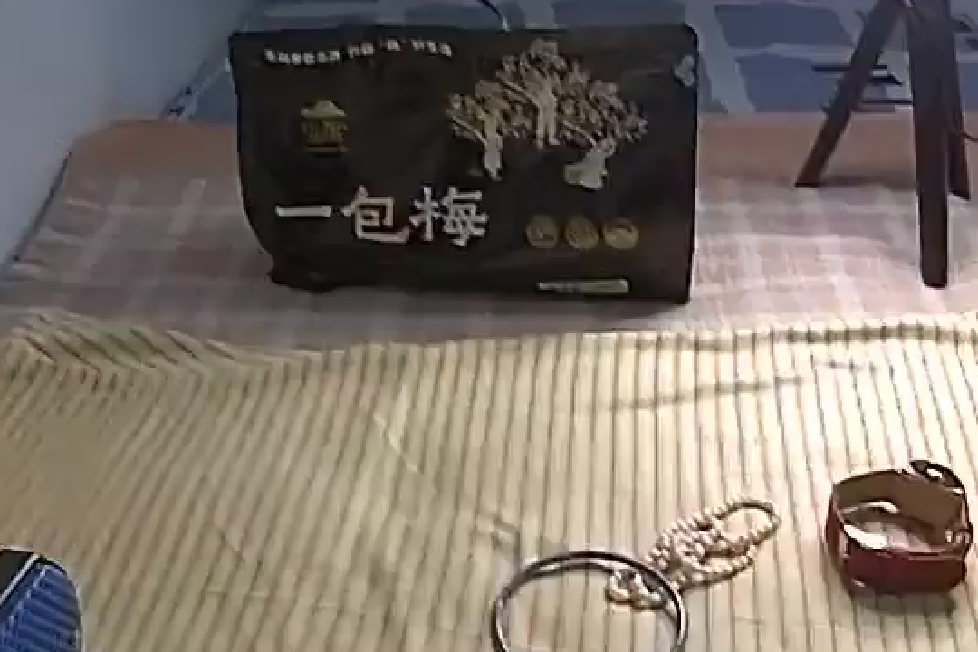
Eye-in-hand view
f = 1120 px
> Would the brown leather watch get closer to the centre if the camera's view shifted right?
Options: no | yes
yes
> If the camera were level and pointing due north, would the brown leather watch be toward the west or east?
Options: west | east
east
